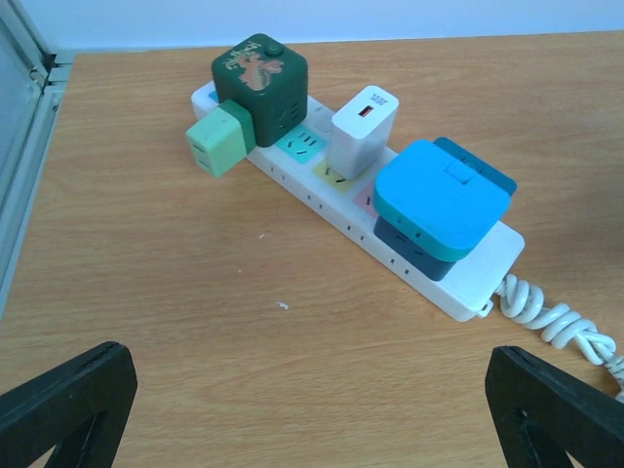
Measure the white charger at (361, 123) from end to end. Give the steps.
True span ~ 7.0 cm
Opposite edges: (344, 176), (374, 86)
Apparent span = sqrt((374 - 344)**2 + (176 - 86)**2) = 95 px
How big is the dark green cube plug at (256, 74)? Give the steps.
True span ~ 7.5 cm
Opposite edges: (233, 48), (299, 122)
Apparent span = sqrt((299 - 233)**2 + (122 - 48)**2) = 99 px
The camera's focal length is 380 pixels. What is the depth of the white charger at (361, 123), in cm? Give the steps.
Distance from the camera = focal length * true span / apparent span = 380 * 7.0 / 95 = 28.0 cm
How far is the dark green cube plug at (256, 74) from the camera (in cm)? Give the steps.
Distance from the camera = focal length * true span / apparent span = 380 * 7.5 / 99 = 28.8 cm
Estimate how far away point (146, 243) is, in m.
0.304
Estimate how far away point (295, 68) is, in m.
0.280
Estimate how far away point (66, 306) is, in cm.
27.6
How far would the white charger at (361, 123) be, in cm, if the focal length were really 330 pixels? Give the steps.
Distance from the camera = focal length * true span / apparent span = 330 * 7.0 / 95 = 24.3 cm
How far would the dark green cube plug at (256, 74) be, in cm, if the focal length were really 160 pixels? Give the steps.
Distance from the camera = focal length * true span / apparent span = 160 * 7.5 / 99 = 12.1 cm
